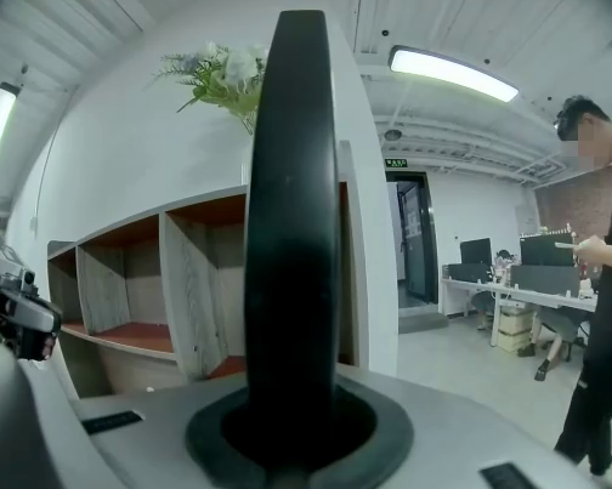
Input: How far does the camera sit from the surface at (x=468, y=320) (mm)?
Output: 2223 millimetres
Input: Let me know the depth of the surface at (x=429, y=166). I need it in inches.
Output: 109.5 inches
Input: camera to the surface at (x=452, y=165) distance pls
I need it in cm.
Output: 256.7 centimetres
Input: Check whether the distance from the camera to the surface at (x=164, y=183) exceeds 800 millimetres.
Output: Nope
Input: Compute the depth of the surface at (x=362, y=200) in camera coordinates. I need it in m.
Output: 0.329 metres
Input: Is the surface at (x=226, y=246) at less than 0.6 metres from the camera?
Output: Yep
